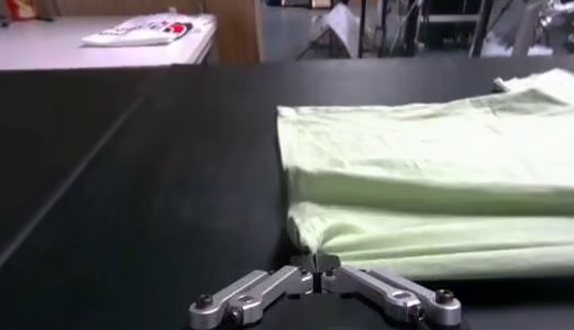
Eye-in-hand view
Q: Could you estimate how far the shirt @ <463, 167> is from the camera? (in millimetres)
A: 335 millimetres
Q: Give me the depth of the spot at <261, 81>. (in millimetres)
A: 584 millimetres
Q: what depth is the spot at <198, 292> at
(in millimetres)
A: 238 millimetres
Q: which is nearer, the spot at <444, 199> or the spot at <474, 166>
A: The spot at <444, 199>
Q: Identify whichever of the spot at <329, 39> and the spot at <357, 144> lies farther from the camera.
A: The spot at <329, 39>
